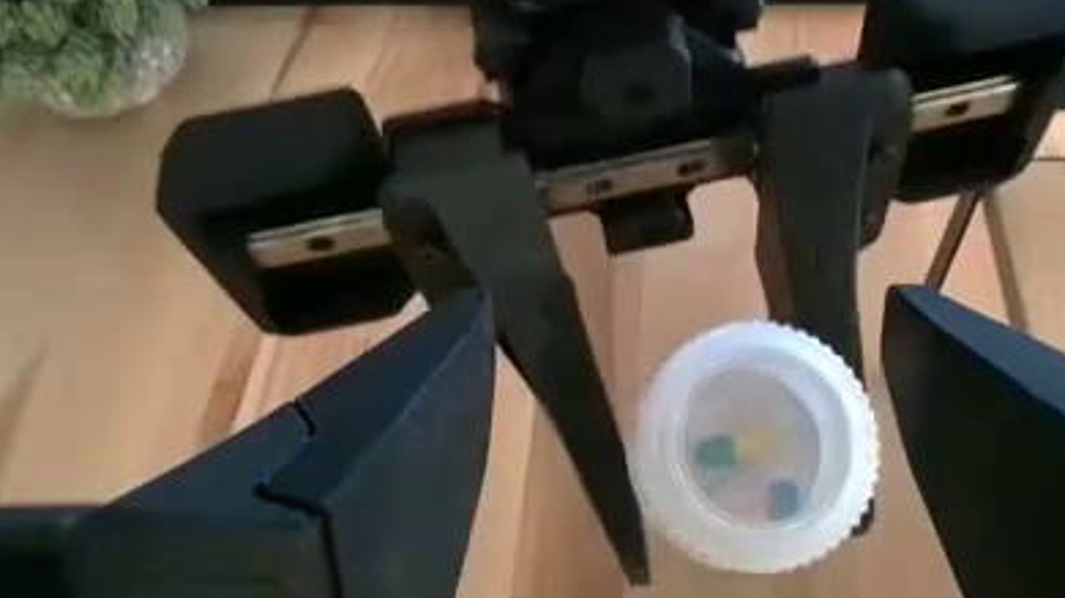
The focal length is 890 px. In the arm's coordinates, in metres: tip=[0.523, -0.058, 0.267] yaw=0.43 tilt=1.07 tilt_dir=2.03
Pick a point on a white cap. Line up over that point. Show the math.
White cap: at (755, 451)
Spot straight below the gripper: (704, 356)
Error right in the image ≈ 0.006 m
Error up in the image ≈ -0.011 m
Image right, in the arm's axes = (cos(yaw), sin(yaw)) = (cos(0.43), sin(0.43)) = (0.909, 0.417)
Image up, in the arm's axes = (-sin(yaw), cos(yaw)) = (-0.417, 0.909)
Move = error right · image right + error up · image up = 0.006 · (0.909, 0.417) + (-0.011) · (-0.417, 0.909) = (0.010, -0.007) m
Goal = tip + move = (0.523, -0.058) + (0.010, -0.007) = (0.533, -0.065) m
Length of the move = √(0.010² + (-0.007)²) = 0.012 m
Already lined up (within 0.02 m)? 0.012 < 0.02, so yes
